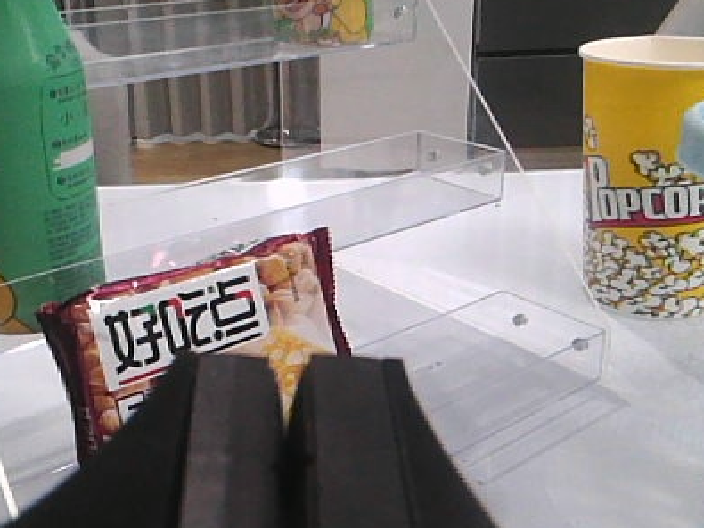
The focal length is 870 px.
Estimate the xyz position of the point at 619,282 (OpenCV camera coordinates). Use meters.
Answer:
(0.183, 0.012, 0.619)

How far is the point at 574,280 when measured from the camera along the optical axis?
2.236 ft

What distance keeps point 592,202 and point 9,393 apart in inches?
15.86

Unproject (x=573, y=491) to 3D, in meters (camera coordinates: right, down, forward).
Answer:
(0.107, 0.110, 0.443)

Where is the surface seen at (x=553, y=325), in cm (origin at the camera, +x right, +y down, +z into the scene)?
(13.6, 4.1, 61.0)

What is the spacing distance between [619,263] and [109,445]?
1.843 ft

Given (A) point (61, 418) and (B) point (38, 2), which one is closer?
(B) point (38, 2)

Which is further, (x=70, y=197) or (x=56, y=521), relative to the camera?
(x=70, y=197)

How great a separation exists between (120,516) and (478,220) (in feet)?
2.469

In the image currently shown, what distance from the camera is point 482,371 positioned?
0.551m

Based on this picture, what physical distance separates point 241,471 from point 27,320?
0.307m

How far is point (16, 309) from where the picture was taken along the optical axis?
0.366m

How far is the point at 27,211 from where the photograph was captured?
357 mm

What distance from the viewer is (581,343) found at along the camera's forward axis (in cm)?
57.7

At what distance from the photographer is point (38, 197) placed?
0.357 meters

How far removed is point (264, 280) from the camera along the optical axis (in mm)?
392

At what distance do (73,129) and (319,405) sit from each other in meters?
0.292

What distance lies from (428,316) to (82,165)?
12.44 inches

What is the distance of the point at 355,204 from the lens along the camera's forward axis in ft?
1.564

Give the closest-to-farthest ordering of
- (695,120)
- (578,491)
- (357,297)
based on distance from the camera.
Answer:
(695,120)
(578,491)
(357,297)

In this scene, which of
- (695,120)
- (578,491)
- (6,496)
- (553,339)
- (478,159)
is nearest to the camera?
(6,496)

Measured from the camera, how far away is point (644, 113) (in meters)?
0.559
